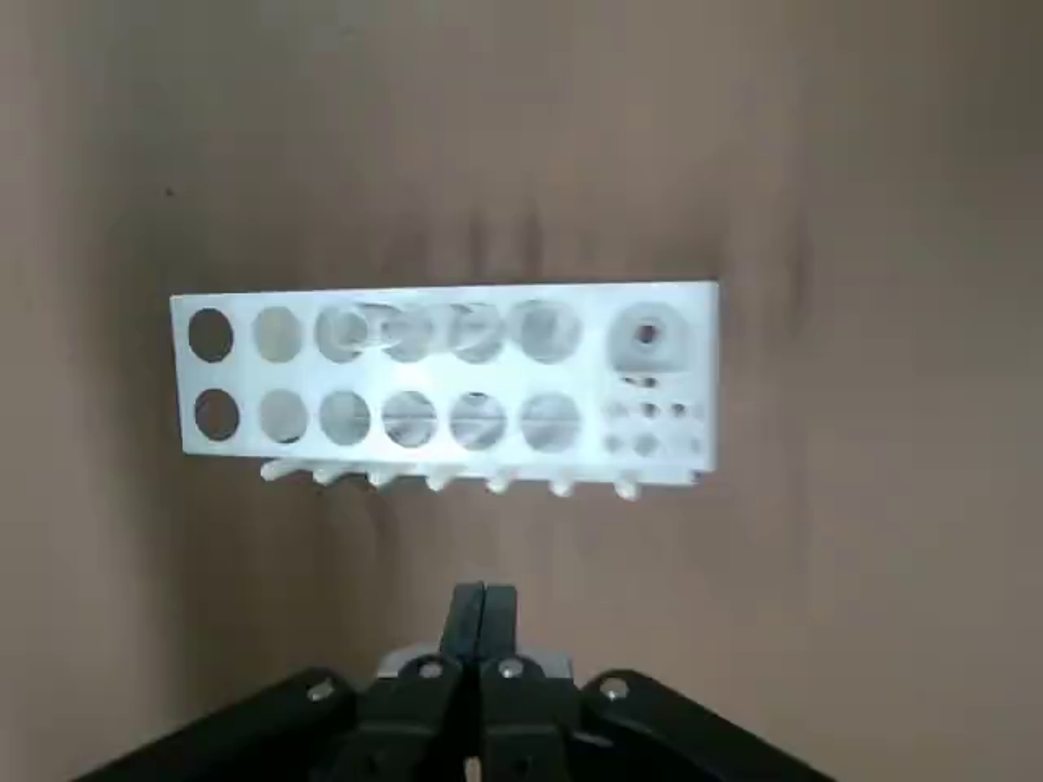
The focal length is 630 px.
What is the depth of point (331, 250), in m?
0.348
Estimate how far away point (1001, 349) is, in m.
0.289
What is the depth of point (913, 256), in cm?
29.1
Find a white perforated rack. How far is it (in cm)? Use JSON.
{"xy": [566, 386], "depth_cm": 23.5}
